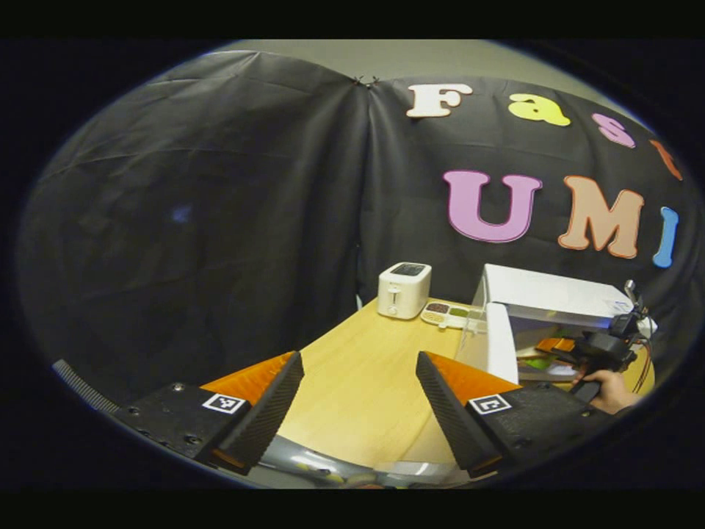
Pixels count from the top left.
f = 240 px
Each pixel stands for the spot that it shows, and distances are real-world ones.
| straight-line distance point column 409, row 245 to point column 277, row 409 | 82 centimetres |
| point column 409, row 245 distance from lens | 85 centimetres |
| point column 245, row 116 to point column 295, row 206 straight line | 36 centimetres |
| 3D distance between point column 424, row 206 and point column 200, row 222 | 72 centimetres |
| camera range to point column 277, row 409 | 9 centimetres |
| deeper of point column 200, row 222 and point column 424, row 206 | point column 424, row 206 |
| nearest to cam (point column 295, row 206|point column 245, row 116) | point column 245, row 116 |
